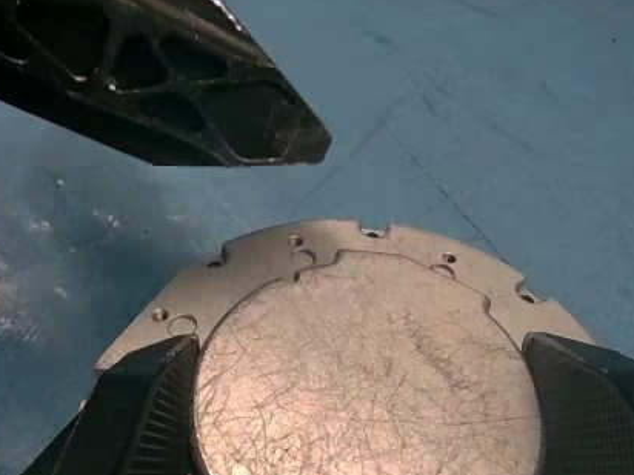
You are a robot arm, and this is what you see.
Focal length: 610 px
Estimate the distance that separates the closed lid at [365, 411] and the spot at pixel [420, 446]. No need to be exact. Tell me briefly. 0.01 meters
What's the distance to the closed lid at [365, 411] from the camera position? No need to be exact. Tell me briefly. It's roughly 0.09 meters from the lens.
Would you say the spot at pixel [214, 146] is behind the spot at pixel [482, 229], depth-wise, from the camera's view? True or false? False
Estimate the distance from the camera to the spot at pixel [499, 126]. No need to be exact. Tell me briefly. The depth is 0.24 meters.
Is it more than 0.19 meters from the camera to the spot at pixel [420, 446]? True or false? False
